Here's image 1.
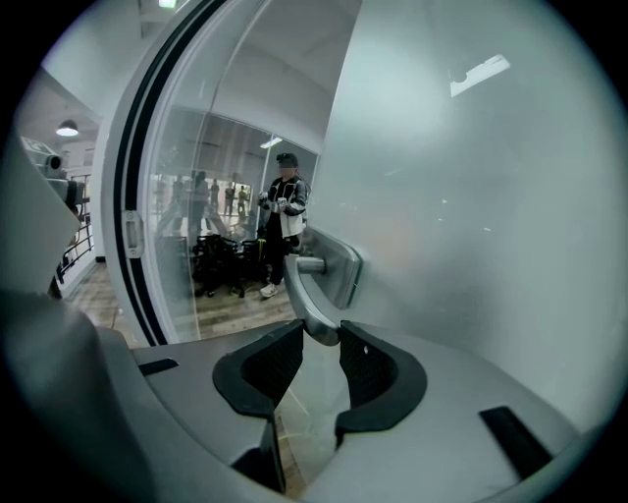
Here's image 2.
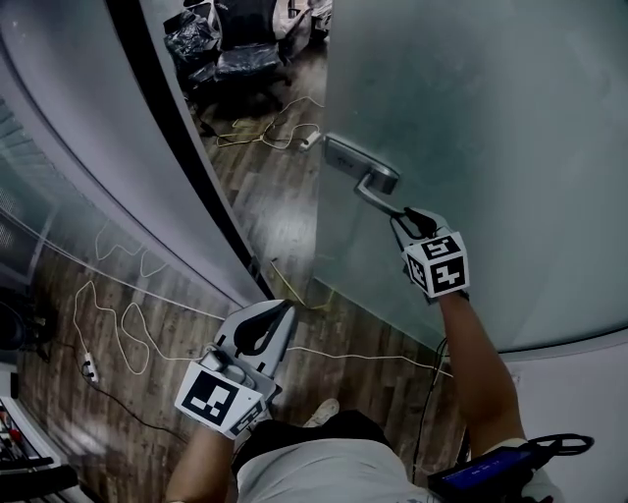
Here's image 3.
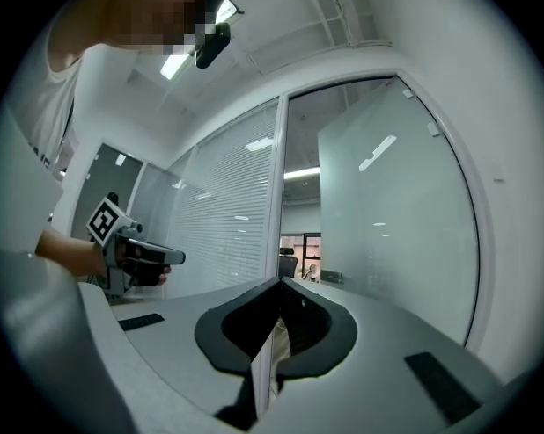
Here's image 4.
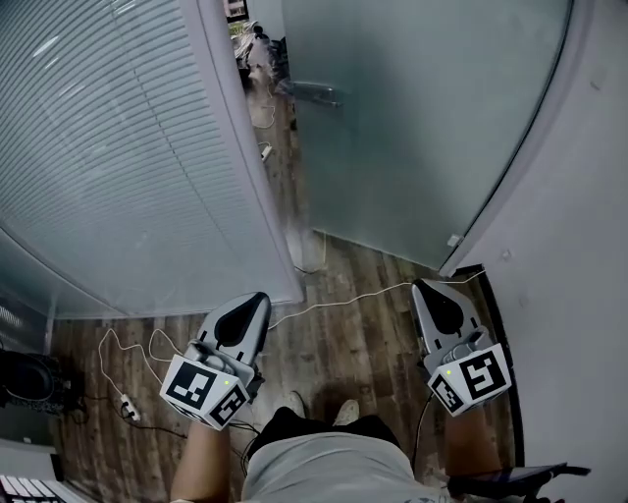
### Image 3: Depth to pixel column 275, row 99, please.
Around 0.86 metres.

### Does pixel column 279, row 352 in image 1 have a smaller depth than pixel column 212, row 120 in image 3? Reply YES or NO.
YES.

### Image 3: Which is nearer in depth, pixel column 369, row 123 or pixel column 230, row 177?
Pixel column 369, row 123.

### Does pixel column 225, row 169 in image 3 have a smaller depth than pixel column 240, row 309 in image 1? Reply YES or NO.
YES.

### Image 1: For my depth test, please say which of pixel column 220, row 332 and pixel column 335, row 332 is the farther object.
Pixel column 220, row 332.

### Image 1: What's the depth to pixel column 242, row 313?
Around 1.30 metres.

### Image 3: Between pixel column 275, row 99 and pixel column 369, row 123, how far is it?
Around 0.76 metres.

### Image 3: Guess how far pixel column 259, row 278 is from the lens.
Around 0.56 metres.

